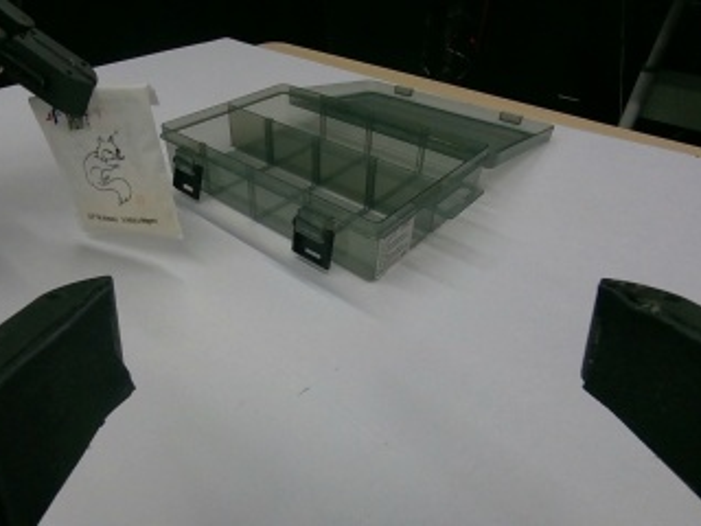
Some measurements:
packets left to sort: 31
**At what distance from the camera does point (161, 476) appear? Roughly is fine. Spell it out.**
one hundred seventy-four millimetres

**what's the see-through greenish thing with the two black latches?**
a plastic compartment box

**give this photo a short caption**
open divided box on a white table

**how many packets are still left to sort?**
there are 31 packets left to sort.

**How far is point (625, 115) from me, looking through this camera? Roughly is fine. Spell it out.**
one thousand five hundred thirty-seven millimetres

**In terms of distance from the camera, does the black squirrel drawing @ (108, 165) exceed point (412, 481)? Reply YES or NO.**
YES

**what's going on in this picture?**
a see-through green compartment box sits open on a white table, while a dark gripper at the left holds a small pale packet with an animal drawn on it.

